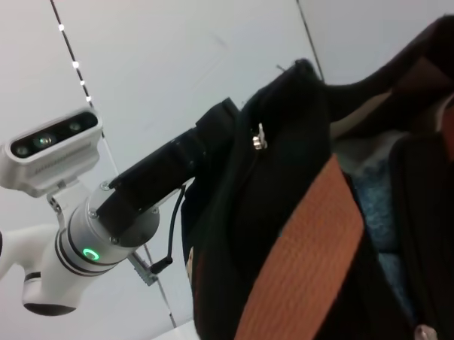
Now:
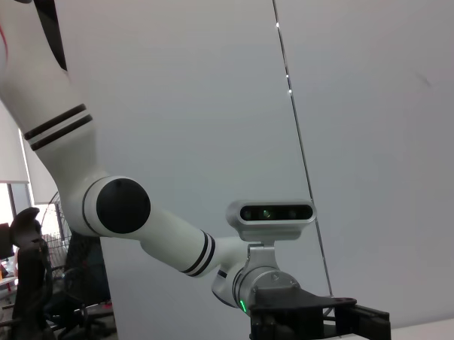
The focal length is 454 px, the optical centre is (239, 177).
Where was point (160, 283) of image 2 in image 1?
out of view
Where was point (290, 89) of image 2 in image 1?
[74, 60]
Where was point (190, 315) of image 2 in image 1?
out of view
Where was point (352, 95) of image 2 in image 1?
[147, 63]
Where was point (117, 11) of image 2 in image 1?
out of view
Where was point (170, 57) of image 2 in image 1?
out of view
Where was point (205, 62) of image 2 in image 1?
out of view
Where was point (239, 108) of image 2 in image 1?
[12, 87]
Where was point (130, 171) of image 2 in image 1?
out of view
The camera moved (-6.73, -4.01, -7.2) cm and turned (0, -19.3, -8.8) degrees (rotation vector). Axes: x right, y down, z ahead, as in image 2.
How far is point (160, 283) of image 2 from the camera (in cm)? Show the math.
Same point in image 1: out of view, so can't triangulate
Estimated depth ~ 82.5 cm
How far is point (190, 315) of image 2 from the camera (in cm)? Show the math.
Same point in image 1: out of view, so can't triangulate
Estimated depth ~ 82.1 cm
